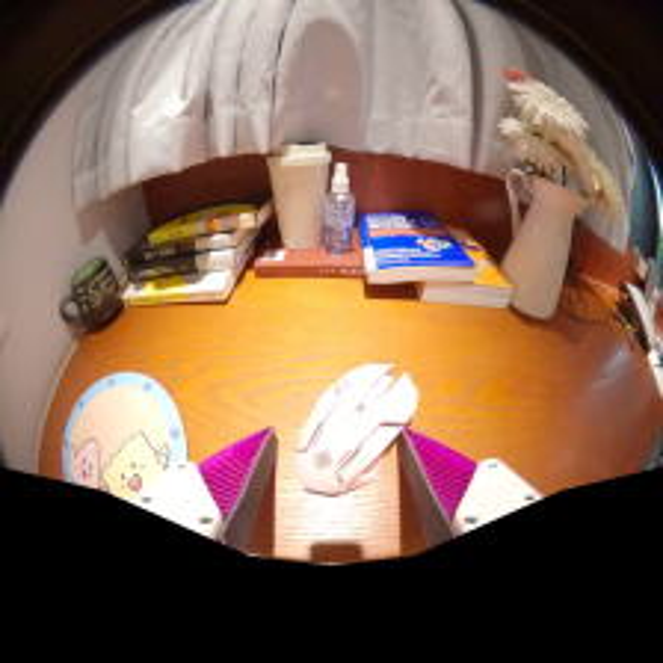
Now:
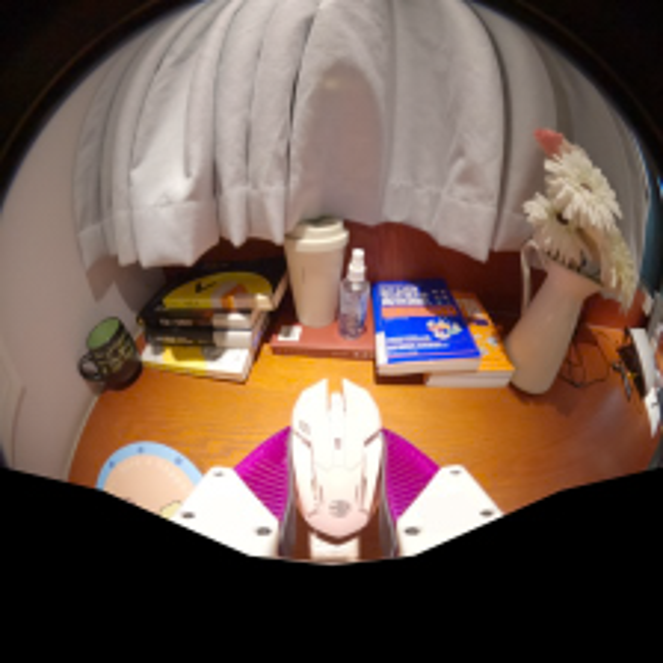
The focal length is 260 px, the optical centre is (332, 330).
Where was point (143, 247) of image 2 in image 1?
[135, 165]
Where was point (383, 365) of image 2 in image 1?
[372, 271]
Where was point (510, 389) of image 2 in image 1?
[511, 311]
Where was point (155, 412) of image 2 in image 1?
[131, 344]
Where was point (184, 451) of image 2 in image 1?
[155, 376]
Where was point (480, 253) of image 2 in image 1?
[461, 160]
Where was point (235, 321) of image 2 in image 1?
[218, 241]
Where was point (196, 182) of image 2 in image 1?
[191, 101]
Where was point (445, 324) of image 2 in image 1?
[435, 240]
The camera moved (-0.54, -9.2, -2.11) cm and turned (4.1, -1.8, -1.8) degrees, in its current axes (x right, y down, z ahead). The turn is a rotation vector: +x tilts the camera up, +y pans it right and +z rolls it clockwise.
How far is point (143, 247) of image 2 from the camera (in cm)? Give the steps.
In image 1: (135, 165)
Lens distortion: too large to triangulate
Depth by eye: about 22.0 cm
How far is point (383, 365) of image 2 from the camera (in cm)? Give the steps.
In image 1: (372, 271)
Lens distortion: small
With the camera's turn undone = (372, 271) rotated by (-4.1, 1.8, 1.8) degrees = (381, 291)
Shift in y = 291 - 365 = -74 px
Pixels from centre = 291 - 330 = -39 px
Depth = (focal length * move down - pixels from centre * move ahead) / shift = (260 * (-9.2) - (-39) * (-2.11)) / (-74) = (-2392 - 82.29) / (-74) = -2474.29 / (-74) = 33.4 cm
